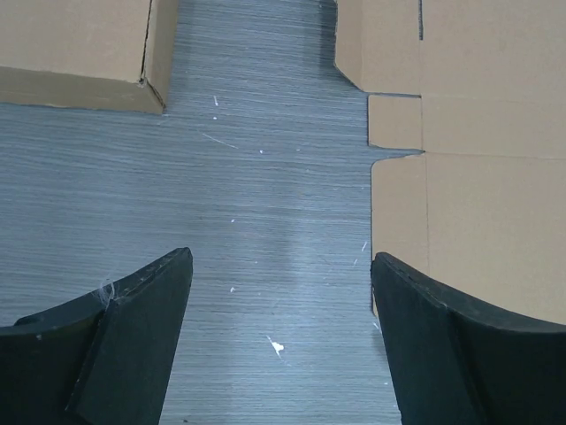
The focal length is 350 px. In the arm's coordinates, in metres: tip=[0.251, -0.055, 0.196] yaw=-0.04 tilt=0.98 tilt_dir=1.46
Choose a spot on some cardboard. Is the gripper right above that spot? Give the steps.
Cardboard: at (87, 53)
Going straight down, the gripper lands at: (260, 250)
Gap right in the picture ≈ -0.142 m
Gap up in the picture ≈ 0.152 m
Picture right, in the arm's axes = (cos(yaw), sin(yaw)) = (cos(-0.04), sin(-0.04)) = (0.999, -0.040)
Picture up, in the arm's axes = (-sin(yaw), cos(yaw)) = (0.040, 0.999)
Move = gap right × picture right + gap up × picture up = -0.142 × (0.999, -0.040) + 0.152 × (0.040, 0.999) = (-0.136, 0.158) m
Goal = tip + move = (0.251, -0.055) + (-0.136, 0.158) = (0.115, 0.103) m
Distance to move = √((-0.136)² + 0.158²) = 0.208 m
Lined up (within 0.02 m)? 0.208 ≥ 0.02, so no
